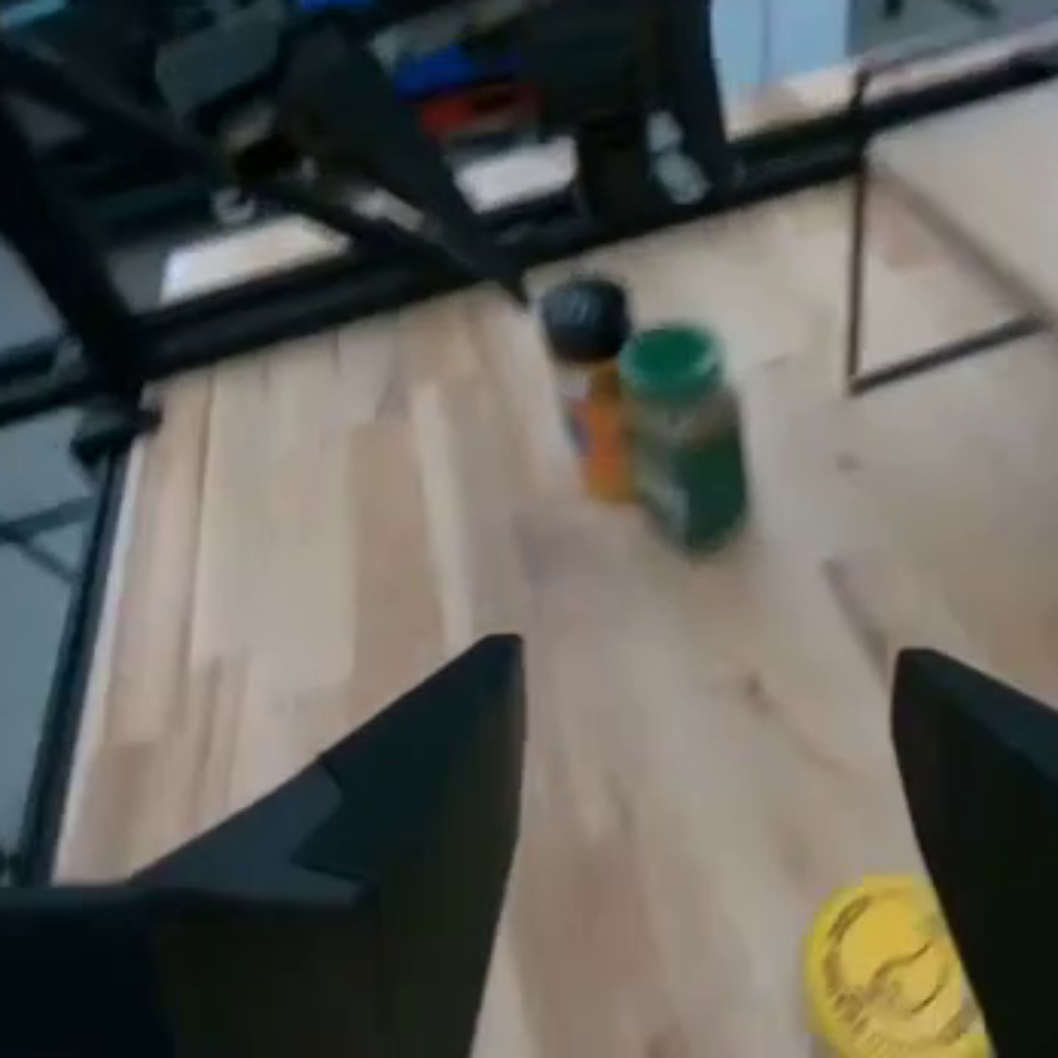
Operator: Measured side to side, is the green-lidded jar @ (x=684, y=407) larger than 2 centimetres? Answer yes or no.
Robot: Yes.
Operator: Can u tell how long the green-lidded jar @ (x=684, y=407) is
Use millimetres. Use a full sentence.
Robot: The real-world length of the green-lidded jar @ (x=684, y=407) comes to approximately 110 millimetres.
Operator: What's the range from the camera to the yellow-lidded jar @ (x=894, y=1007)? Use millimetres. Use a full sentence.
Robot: The camera is separated from the yellow-lidded jar @ (x=894, y=1007) by 229 millimetres.
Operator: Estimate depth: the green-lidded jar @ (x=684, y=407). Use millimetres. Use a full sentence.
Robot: The green-lidded jar @ (x=684, y=407) lies at roughly 420 millimetres from the camera.
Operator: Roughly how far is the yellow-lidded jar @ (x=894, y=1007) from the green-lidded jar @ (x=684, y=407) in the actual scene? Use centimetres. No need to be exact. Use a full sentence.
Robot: The Euclidean distance from the yellow-lidded jar @ (x=894, y=1007) to the green-lidded jar @ (x=684, y=407) measures 25 centimetres.
